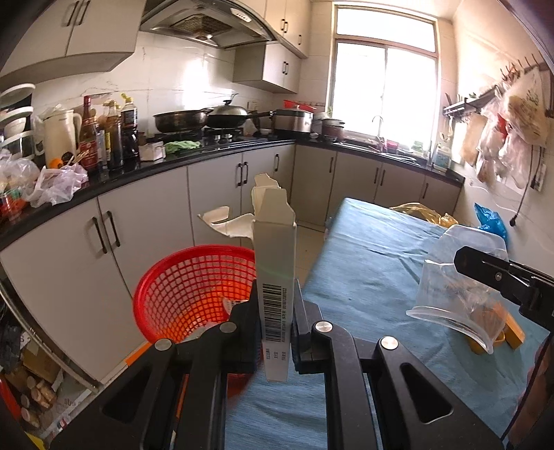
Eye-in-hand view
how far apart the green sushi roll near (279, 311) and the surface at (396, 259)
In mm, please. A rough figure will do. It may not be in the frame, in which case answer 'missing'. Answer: missing
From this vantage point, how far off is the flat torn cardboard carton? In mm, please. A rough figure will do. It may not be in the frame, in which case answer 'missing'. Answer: 72 mm.
